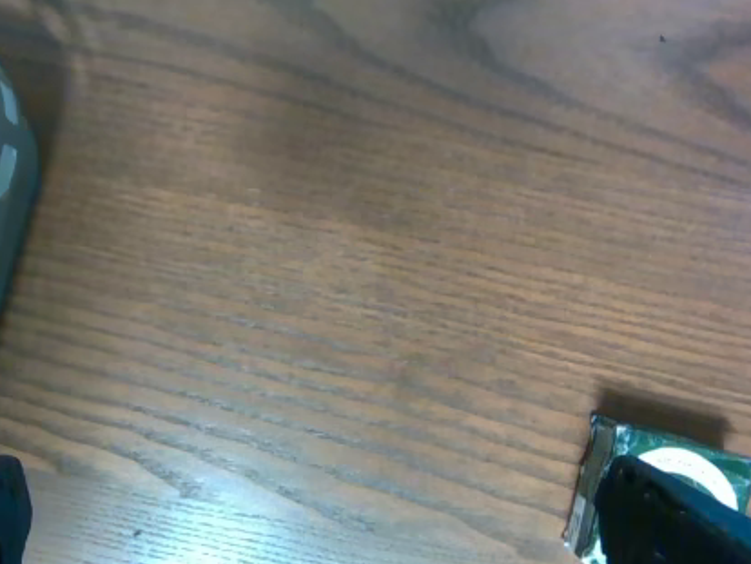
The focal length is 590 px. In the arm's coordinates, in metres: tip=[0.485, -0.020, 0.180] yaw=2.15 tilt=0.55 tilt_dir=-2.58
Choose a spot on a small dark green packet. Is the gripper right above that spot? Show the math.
Small dark green packet: at (721, 472)
Where the gripper would land: (302, 390)
Error right in the image ≈ 0.177 m
Error up in the image ≈ -0.030 m
Image right, in the arm's axes = (cos(yaw), sin(yaw)) = (cos(2.15), sin(2.15)) = (-0.547, 0.837)
Image up, in the arm's axes = (-sin(yaw), cos(yaw)) = (-0.837, -0.547)
Move = error right · image right + error up · image up = 0.177 · (-0.547, 0.837) + (-0.030) · (-0.837, -0.547) = (-0.072, 0.165) m
Target = tip + move = (0.485, -0.020) + (-0.072, 0.165) = (0.413, 0.145) m
Distance to move = √((-0.072)² + 0.165²) = 0.180 m
Lined up (within 0.02 m)? 0.180 ≥ 0.02, so no
